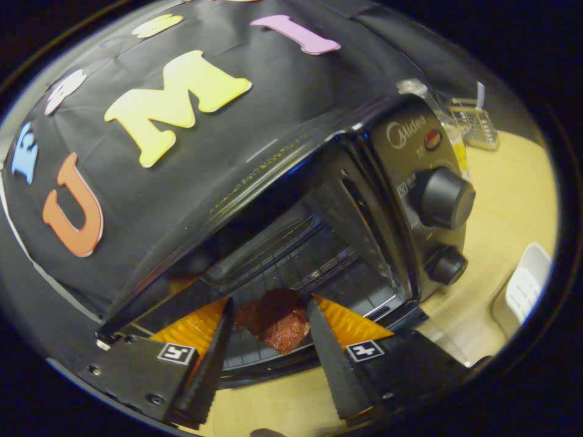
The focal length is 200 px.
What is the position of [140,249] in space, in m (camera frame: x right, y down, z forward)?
(-0.412, 0.095, 0.414)

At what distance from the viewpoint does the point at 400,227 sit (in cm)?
9.7

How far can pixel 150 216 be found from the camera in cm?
39.6

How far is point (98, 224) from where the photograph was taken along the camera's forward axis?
351 mm

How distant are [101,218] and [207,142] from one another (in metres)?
0.401

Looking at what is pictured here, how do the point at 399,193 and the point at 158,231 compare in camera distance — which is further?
the point at 158,231

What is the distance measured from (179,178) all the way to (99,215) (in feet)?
0.957

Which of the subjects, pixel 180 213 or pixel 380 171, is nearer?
pixel 380 171

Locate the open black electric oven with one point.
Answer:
(336,206)

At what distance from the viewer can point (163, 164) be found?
1.245ft

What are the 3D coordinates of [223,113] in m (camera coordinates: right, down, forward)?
(-0.151, -0.284, 0.379)

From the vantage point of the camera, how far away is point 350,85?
416 mm

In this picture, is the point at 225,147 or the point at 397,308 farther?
the point at 225,147

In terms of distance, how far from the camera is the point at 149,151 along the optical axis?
0.359 metres

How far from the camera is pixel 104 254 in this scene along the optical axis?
0.378 m

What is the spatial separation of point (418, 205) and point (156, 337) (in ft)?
0.523

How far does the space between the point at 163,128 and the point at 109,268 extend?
511 millimetres

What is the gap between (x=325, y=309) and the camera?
0.118 metres
